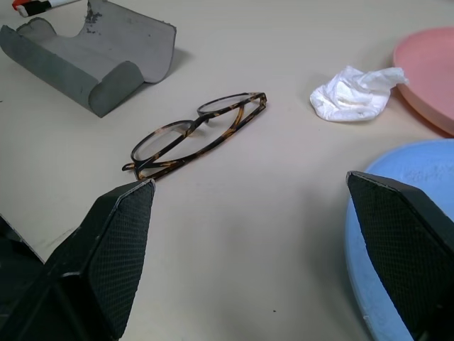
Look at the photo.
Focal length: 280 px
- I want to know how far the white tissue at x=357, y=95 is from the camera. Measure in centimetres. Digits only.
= 23.2
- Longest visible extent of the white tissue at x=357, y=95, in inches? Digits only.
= 2.6
